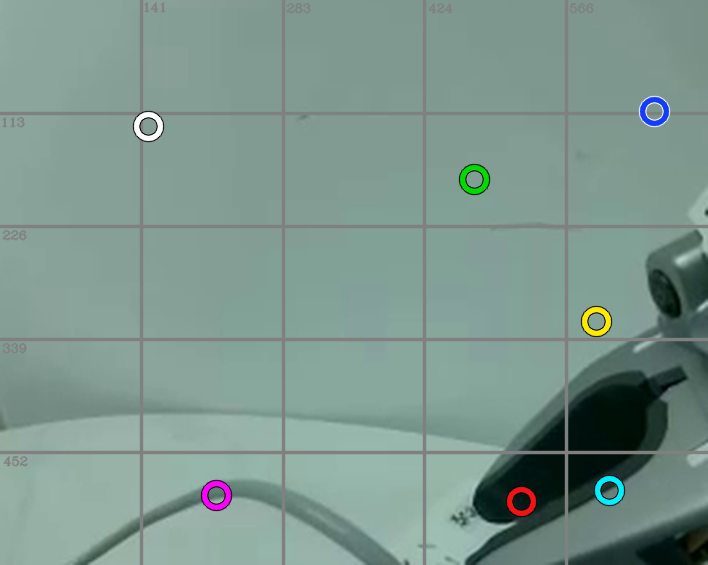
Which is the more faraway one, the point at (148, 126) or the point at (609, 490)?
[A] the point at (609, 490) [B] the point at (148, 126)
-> B
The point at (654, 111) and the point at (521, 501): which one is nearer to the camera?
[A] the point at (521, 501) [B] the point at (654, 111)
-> A
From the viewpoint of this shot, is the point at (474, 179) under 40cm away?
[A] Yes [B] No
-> A
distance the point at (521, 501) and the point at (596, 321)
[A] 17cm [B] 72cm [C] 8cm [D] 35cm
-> A
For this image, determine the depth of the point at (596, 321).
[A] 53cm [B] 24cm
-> B
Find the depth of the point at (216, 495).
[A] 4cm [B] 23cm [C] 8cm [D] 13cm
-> B
